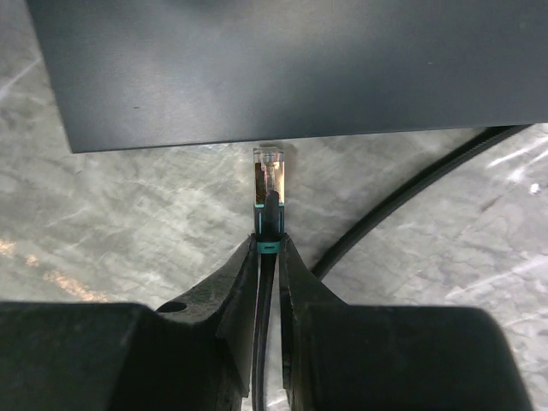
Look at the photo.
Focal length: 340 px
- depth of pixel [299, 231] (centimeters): 14.8
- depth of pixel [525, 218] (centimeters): 14.1
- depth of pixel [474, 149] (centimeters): 13.0
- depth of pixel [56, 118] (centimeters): 13.4
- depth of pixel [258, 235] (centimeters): 14.0
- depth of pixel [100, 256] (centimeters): 15.8
